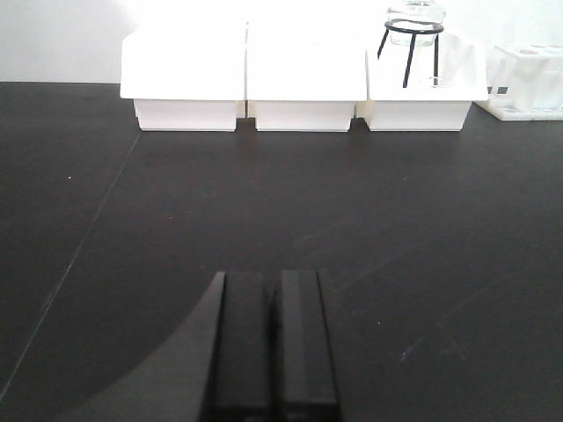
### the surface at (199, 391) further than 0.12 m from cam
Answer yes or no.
No

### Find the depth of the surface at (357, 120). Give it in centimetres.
The camera is 63.8 cm from the surface at (357, 120).

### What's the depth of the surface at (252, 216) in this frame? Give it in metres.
0.413 m or so.

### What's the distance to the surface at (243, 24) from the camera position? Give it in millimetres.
The surface at (243, 24) sits about 708 mm away.

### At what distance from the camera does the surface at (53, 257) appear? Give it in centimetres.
Its depth is about 35.6 cm.

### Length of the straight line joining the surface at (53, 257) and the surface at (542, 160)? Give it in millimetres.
About 546 mm.

